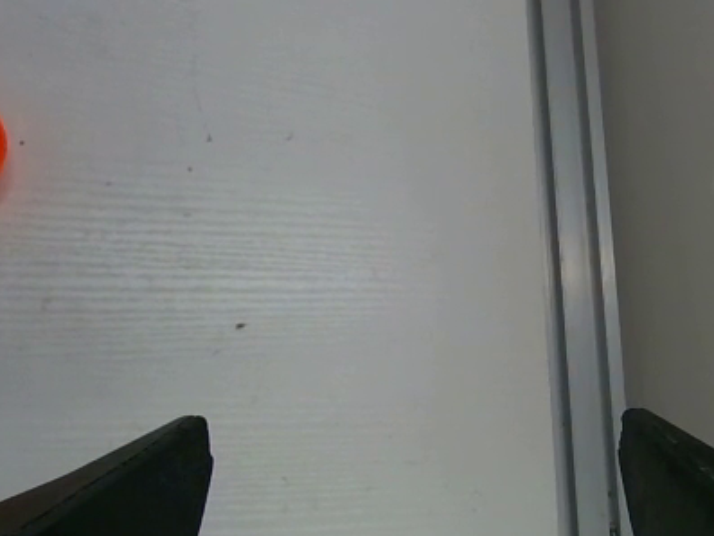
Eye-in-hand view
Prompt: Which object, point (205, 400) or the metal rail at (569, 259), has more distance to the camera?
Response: the metal rail at (569, 259)

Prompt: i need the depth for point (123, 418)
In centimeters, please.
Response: about 29.7 cm

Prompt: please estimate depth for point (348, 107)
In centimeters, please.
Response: about 36.2 cm

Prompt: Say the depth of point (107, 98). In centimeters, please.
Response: about 32.3 cm

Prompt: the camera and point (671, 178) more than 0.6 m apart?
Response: no

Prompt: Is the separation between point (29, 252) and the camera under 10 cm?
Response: no

